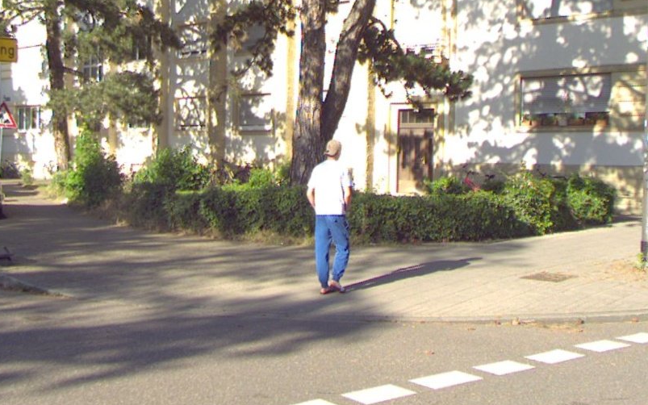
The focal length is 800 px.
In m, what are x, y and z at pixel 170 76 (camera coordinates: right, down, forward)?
(-6.89, -5.41, 35.04)

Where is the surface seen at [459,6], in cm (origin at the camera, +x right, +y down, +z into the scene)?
(425, -608, 2627)

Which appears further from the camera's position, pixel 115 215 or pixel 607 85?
pixel 607 85

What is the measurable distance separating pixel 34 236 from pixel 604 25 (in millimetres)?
17704

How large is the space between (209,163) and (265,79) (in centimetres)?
549

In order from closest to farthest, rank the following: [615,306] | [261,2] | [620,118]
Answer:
[615,306] → [261,2] → [620,118]

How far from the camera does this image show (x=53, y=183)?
1000 inches

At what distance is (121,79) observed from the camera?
28.6 meters

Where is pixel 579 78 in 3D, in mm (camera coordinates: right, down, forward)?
(7312, -3507, 24404)

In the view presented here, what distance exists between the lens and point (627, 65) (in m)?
23.5

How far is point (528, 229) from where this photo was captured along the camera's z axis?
52.8ft

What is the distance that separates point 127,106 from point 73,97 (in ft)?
6.57

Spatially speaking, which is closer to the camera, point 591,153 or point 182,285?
point 182,285

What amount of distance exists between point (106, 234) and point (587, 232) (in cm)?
853

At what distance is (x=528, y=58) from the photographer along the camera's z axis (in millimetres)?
25077

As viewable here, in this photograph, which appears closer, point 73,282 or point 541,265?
point 73,282

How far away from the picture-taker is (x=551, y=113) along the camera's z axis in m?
24.6

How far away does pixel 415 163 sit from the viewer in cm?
2837

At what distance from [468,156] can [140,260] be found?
17.4 m

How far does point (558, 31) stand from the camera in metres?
24.5

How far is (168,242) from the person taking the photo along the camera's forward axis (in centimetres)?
1243

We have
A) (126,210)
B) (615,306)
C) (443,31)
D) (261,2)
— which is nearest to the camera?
(615,306)

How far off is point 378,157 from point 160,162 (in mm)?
7853
